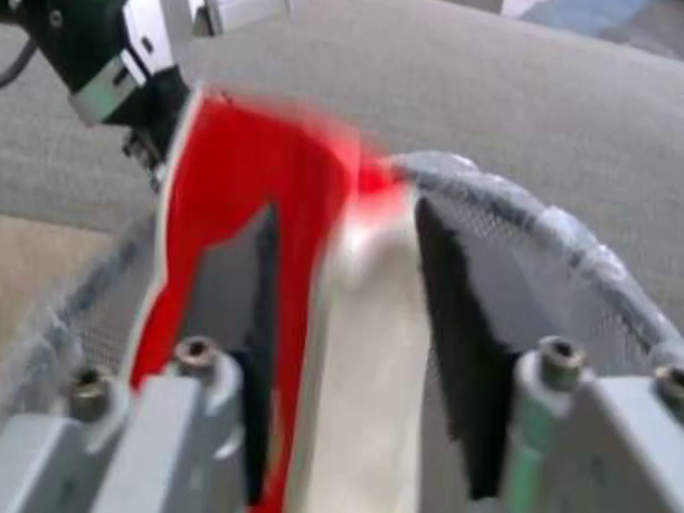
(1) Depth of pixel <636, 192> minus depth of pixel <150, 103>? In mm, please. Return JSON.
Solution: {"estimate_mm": 1257}
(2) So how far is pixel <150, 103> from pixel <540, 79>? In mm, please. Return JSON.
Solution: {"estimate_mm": 2103}
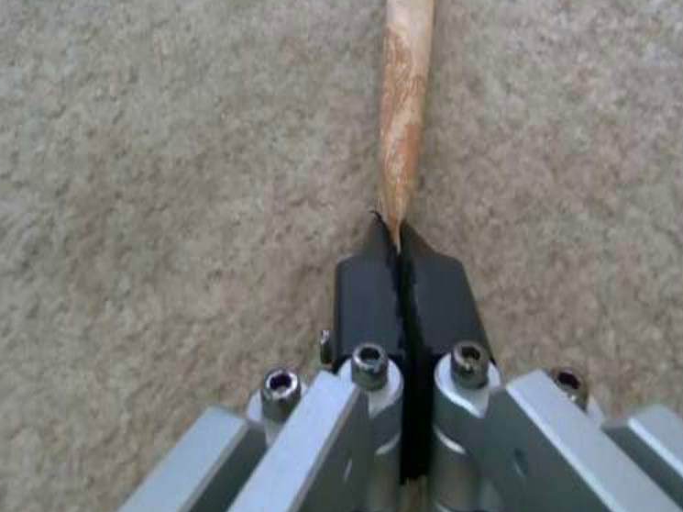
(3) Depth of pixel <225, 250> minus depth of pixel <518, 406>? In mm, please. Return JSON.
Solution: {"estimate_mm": 60}
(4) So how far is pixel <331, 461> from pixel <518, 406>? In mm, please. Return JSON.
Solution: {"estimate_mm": 31}
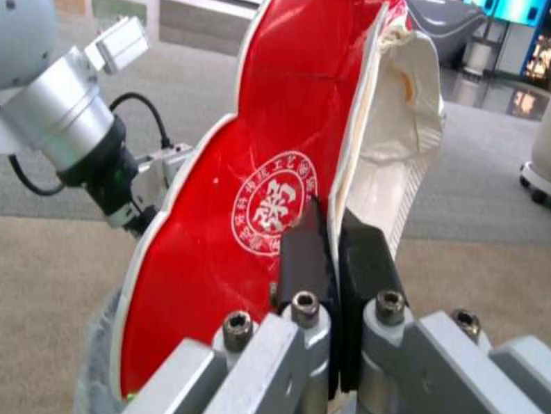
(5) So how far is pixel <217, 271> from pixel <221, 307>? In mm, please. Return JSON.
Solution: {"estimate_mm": 11}
